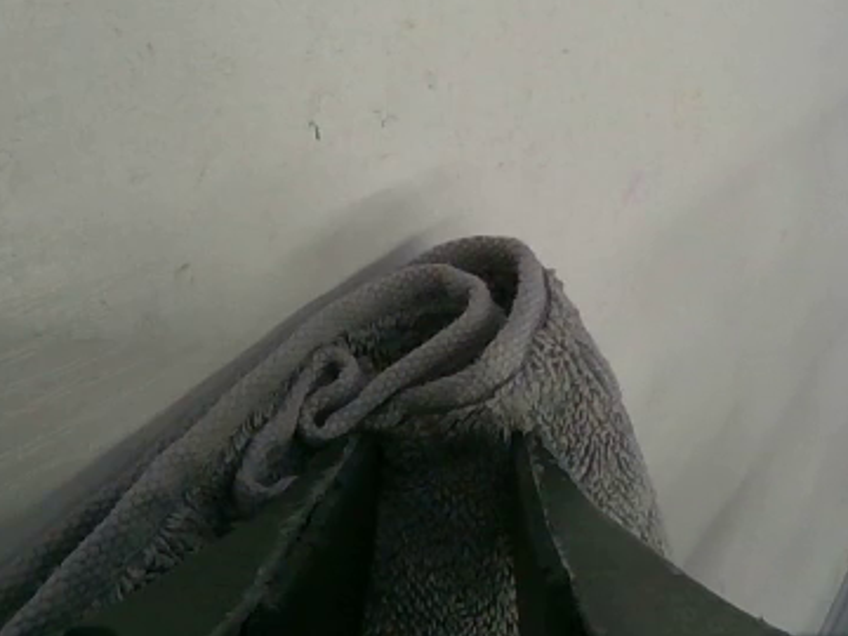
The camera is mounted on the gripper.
Operator: My fingers vs the grey towel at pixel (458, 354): how far apart, left to right? Use mm.
Robot: right 3 mm
Operator: Find the distance between the grey towel and the camera.
[A] 81 mm [B] 261 mm [C] 145 mm
Robot: C
